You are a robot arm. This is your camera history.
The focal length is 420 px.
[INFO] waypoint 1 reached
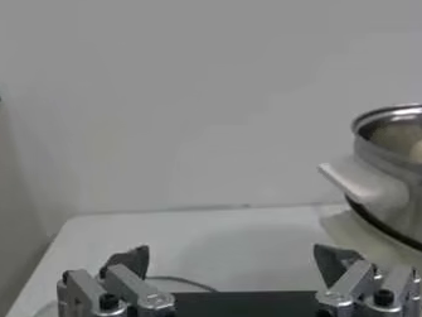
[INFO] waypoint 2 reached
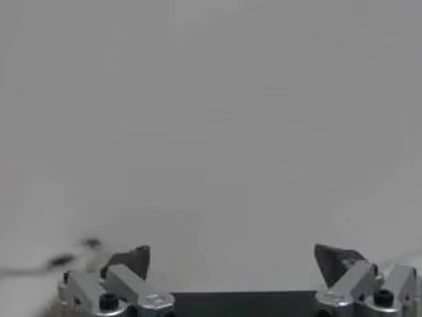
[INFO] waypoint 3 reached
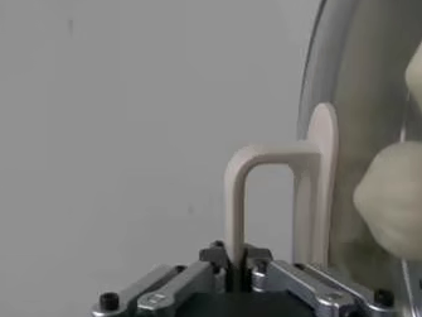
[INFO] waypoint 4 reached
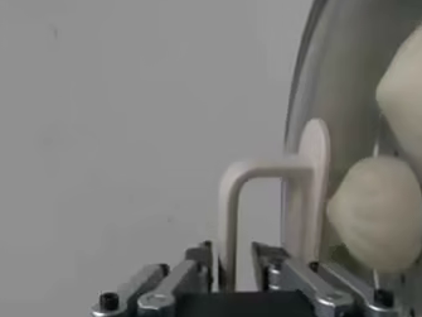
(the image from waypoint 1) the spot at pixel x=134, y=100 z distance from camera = 708 millimetres
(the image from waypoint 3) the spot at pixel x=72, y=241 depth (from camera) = 535 millimetres
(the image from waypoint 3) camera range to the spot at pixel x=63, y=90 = 507 millimetres
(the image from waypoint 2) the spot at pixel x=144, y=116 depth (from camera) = 663 millimetres
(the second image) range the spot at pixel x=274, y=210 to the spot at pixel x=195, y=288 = 186 millimetres
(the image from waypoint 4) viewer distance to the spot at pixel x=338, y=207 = 293 millimetres
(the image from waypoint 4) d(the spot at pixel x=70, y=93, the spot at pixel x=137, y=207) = 163 millimetres
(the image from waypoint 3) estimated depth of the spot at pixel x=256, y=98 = 512 millimetres
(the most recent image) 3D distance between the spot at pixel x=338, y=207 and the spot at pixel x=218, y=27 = 300 millimetres
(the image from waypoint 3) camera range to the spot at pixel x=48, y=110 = 510 millimetres
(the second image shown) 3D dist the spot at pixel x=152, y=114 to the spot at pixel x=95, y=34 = 153 millimetres
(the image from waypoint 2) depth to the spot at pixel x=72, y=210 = 694 millimetres
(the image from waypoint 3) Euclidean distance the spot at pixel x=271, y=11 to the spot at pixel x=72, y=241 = 380 millimetres
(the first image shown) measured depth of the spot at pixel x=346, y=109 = 726 millimetres
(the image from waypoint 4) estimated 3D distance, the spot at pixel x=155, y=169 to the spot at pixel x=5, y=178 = 188 millimetres
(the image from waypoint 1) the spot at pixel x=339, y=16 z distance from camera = 676 millimetres
